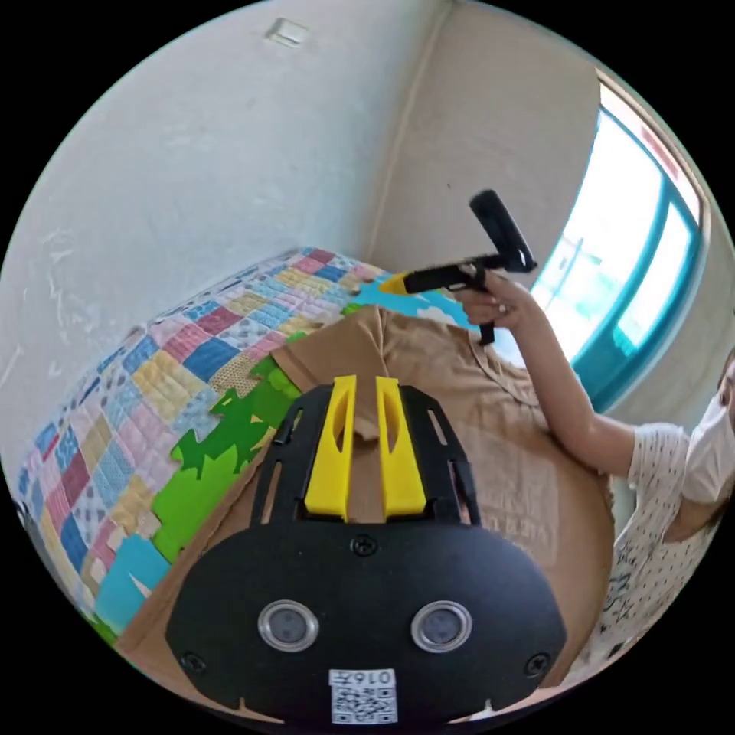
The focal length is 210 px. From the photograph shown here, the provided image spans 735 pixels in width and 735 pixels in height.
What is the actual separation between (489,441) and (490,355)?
0.268 meters

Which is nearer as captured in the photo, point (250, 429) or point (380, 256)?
point (250, 429)

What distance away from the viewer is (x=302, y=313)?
0.583 m

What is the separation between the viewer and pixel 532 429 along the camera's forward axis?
0.399 meters

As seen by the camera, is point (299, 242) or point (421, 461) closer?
point (421, 461)

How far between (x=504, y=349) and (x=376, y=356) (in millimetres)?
450

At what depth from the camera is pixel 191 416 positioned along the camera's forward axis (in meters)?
0.301

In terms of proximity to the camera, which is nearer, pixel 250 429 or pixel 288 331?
pixel 250 429

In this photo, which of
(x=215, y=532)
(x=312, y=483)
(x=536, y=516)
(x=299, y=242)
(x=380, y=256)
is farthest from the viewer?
(x=380, y=256)

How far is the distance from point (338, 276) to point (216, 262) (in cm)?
44.7

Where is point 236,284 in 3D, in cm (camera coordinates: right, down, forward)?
(-45.6, -30.6, 61.9)

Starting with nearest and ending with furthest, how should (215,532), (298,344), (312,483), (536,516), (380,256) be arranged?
(312,483)
(215,532)
(536,516)
(298,344)
(380,256)

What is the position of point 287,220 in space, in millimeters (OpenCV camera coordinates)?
(-358, -667, 763)

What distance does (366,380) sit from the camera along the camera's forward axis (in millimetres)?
401

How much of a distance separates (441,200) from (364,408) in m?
1.846

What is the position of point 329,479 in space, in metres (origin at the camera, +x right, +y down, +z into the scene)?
(-0.014, 0.036, 0.068)

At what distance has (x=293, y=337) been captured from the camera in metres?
0.488

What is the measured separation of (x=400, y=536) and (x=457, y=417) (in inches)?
15.49

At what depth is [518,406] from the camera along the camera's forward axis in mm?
441

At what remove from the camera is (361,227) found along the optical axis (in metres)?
1.448

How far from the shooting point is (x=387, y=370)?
435 millimetres

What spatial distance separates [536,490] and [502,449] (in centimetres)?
11.3

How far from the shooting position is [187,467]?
0.242 meters
